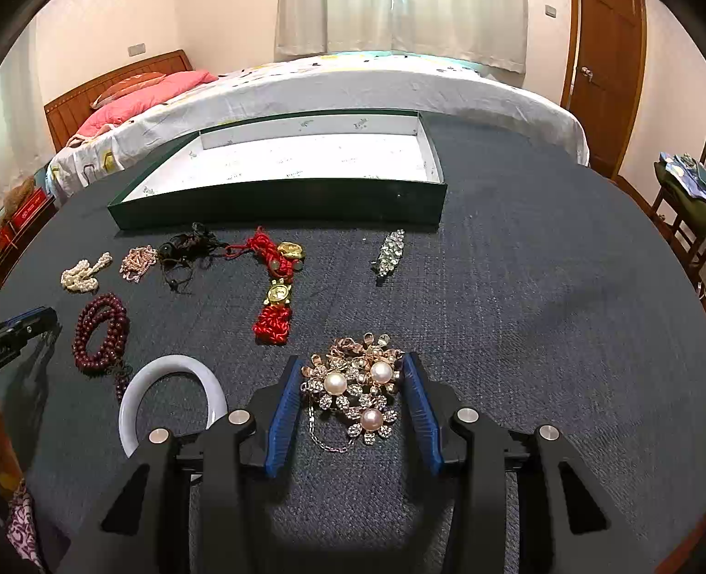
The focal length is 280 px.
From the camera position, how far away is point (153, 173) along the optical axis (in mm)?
271

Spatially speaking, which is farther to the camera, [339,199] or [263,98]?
[263,98]

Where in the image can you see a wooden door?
(607, 68)

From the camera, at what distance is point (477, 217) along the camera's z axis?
0.208 meters

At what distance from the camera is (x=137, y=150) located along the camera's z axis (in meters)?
0.604

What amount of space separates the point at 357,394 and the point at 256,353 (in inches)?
2.30

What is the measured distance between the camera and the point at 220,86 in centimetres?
74.9

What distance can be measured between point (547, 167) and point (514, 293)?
28.7 cm

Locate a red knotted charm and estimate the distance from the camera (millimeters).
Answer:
[277,279], 168 millimeters

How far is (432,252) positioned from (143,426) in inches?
8.08

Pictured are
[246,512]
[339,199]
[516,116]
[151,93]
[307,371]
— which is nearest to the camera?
[246,512]

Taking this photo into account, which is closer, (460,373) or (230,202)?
(460,373)

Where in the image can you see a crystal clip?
(389, 254)

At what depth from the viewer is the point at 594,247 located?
0.184 meters

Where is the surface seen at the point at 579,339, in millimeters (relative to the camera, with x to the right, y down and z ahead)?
(137, 31, 128)

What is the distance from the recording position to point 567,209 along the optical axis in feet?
0.738

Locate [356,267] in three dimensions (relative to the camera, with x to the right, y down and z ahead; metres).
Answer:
(0.002, -0.012, 0.174)

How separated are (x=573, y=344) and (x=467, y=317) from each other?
2.82 inches

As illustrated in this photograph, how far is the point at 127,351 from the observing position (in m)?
0.137

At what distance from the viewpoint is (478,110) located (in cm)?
45.5
